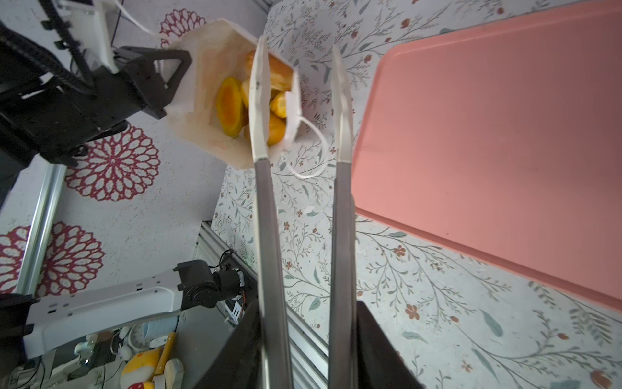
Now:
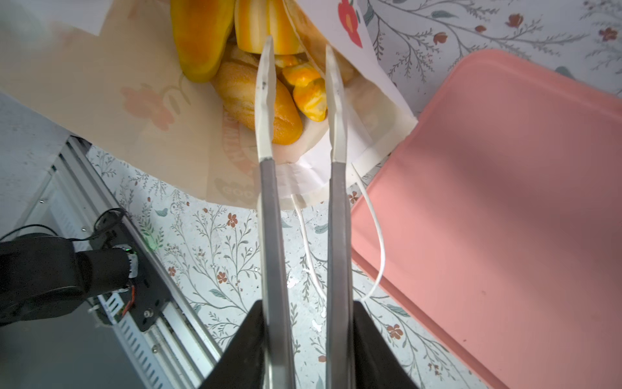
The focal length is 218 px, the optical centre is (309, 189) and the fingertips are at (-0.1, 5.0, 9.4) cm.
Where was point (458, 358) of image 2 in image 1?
[451, 249]
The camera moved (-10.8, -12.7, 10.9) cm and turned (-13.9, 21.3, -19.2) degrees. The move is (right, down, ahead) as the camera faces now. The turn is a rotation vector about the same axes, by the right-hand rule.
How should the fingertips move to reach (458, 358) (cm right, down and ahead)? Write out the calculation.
In image 1: (451, 249)
Lens distortion: small
With the camera's turn undone = (451, 249) rotated by (13.9, -21.3, 19.2) degrees = (338, 214)
Disparity in y = 214 - 358 = -144 px
Pixels from centre = 214 - 189 = 25 px
Depth = (focal length * move down - pixels from centre * move ahead) / disparity = (218 * (-12.7) - 25 * 10.9) / (-144) = (-2768.6 - 272.5) / (-144) = -3041.1 / (-144) = 21.1 cm
Right of the camera ~ 14.6 cm
Down from the camera ~ 15.4 cm
From the fingertips = (right, down, depth) - fingertips = (14.6, 15.4, 21.1) - (-0.1, 5.0, 9.4) = (14.7, 10.4, 11.7) cm
Would the fingertips close on that exact spot? no
